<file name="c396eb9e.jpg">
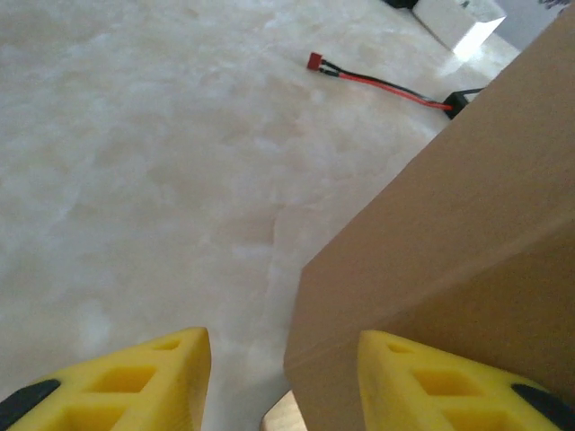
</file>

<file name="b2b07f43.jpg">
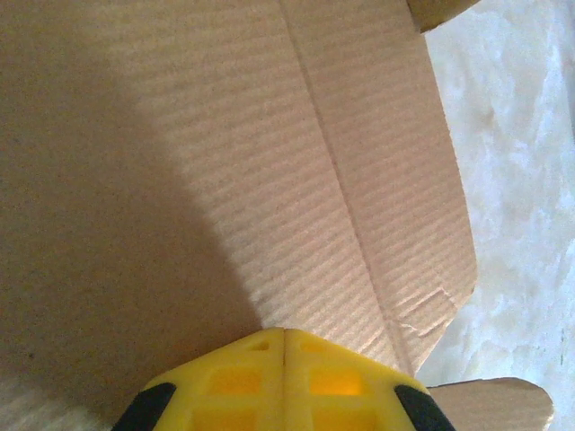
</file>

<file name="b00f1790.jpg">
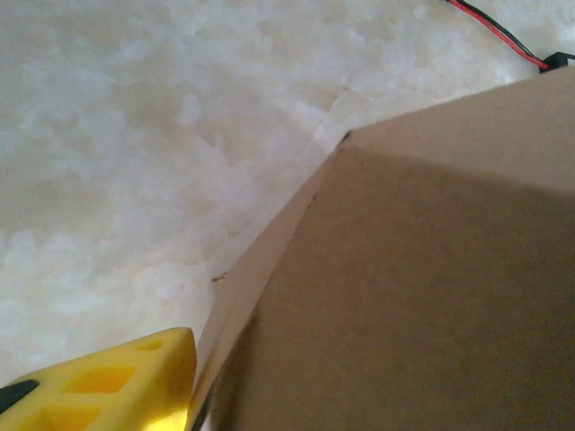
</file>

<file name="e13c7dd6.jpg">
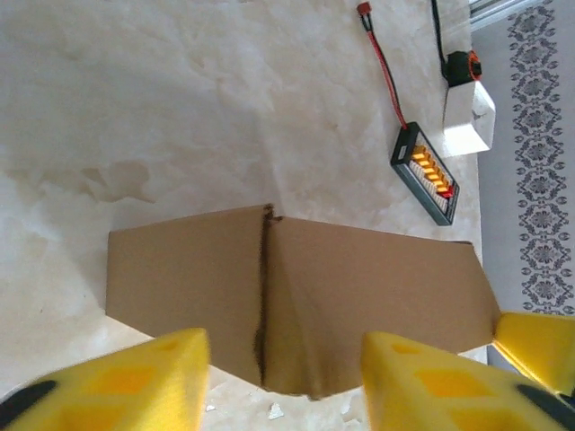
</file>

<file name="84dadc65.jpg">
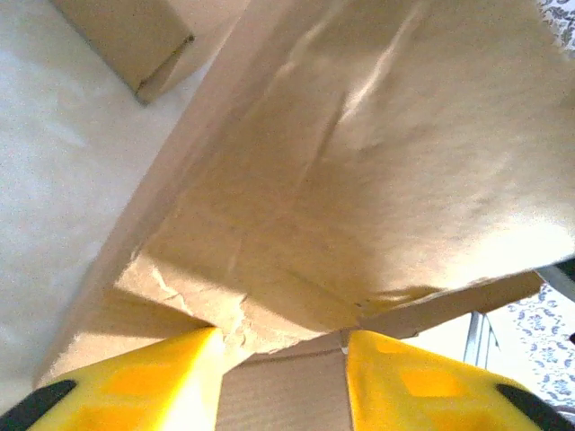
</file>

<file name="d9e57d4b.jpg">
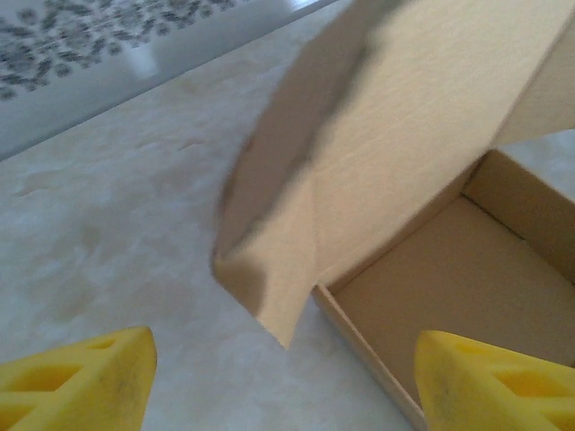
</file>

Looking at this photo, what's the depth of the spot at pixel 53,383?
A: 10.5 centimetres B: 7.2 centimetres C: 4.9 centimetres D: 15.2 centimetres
B
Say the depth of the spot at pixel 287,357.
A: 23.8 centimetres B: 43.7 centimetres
A
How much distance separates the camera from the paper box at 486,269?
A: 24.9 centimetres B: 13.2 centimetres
A
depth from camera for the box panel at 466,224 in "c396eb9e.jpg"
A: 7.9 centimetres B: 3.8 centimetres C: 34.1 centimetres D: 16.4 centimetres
A
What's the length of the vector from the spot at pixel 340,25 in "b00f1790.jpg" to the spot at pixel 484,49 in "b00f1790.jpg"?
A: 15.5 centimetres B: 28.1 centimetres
A
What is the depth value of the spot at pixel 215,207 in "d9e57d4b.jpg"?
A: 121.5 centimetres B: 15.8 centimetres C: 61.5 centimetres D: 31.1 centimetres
D
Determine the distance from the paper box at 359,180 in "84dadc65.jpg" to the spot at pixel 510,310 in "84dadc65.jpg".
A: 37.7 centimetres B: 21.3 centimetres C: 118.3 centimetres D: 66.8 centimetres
D
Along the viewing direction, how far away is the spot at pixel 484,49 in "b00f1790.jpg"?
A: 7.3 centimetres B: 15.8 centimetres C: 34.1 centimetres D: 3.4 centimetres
C
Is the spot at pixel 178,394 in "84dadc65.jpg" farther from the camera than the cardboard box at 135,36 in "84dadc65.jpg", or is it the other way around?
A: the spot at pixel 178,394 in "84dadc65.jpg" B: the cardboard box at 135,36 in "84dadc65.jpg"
B
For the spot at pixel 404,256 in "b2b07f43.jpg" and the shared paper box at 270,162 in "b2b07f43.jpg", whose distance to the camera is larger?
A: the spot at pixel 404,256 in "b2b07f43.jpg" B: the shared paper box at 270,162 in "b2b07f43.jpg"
A
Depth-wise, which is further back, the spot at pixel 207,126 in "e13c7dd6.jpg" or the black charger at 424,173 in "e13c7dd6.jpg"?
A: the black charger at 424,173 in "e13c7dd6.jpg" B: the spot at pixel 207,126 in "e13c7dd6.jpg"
A
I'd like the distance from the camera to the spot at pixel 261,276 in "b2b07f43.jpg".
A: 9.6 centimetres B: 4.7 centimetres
A
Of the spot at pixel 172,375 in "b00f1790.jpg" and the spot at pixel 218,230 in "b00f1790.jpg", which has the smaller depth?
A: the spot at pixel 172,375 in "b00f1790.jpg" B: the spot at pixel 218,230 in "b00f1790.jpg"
A
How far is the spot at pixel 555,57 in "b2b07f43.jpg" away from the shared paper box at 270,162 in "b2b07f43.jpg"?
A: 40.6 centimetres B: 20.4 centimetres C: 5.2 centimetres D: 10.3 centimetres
B
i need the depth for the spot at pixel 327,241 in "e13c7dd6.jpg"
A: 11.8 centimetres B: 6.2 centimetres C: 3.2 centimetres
A
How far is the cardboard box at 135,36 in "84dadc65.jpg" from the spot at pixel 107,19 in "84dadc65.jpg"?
1.4 centimetres.
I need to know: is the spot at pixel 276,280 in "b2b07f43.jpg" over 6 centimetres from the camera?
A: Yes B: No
A
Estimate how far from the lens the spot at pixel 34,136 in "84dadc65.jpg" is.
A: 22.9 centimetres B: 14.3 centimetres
B
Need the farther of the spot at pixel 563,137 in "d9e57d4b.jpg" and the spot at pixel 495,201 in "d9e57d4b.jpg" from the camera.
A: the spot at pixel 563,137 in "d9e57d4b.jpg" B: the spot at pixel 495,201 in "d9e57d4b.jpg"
A
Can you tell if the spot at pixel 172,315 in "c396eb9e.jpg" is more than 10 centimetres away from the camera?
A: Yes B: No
A
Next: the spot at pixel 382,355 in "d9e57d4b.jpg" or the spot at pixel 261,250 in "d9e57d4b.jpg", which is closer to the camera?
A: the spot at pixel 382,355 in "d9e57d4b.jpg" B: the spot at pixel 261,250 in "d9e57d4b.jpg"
B
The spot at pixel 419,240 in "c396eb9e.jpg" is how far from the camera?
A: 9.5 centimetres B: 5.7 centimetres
A
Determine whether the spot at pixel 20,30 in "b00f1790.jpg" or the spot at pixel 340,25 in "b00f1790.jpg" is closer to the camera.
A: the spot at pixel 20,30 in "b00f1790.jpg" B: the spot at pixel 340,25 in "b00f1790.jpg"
A
